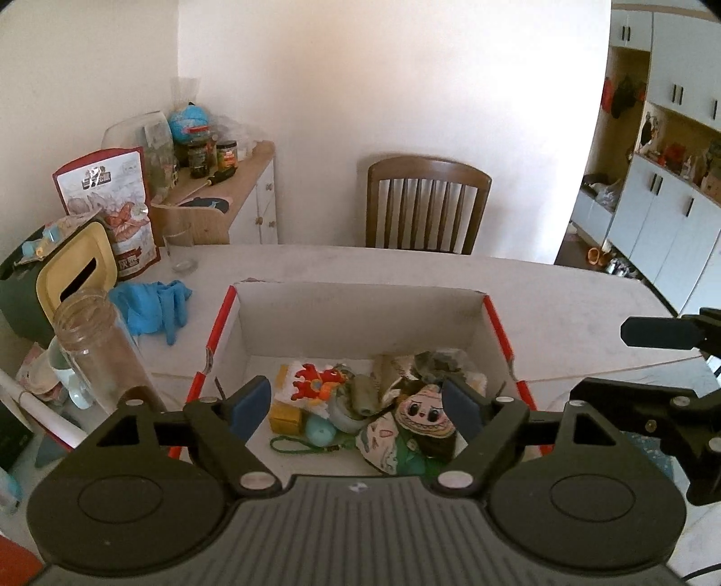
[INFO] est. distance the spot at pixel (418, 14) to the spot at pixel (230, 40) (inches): 24.6
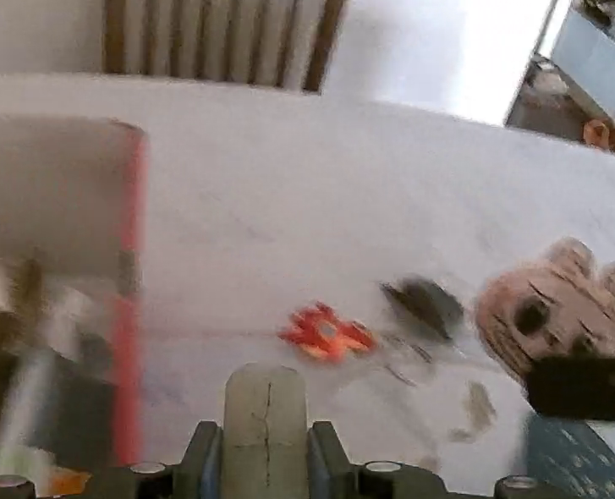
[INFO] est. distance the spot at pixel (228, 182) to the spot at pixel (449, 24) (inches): 40.2
